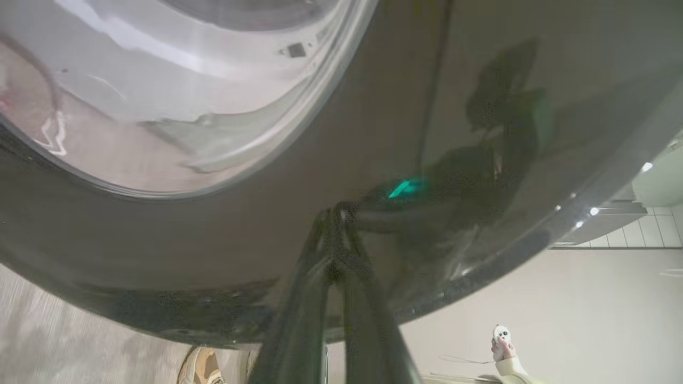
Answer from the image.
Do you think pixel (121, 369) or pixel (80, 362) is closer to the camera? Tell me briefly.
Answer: Pixel (80, 362), I think.
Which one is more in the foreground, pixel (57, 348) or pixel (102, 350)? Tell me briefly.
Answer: Going with pixel (57, 348).
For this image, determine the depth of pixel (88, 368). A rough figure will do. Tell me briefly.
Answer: 0.51 m, roughly.
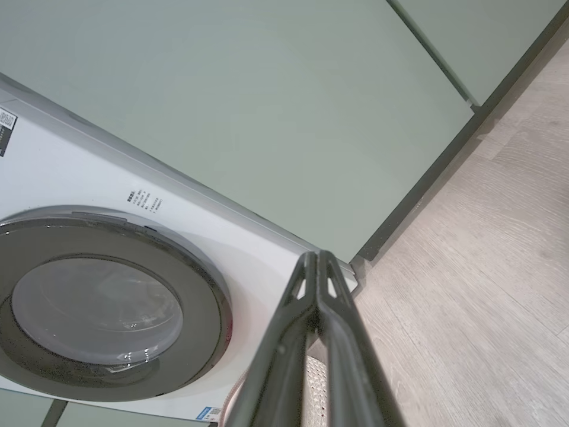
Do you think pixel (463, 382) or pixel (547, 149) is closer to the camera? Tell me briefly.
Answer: Pixel (463, 382), I think.
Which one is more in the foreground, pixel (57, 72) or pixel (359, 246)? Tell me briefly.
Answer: Going with pixel (57, 72).
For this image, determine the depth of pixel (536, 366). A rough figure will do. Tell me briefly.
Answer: 0.35 m, roughly.
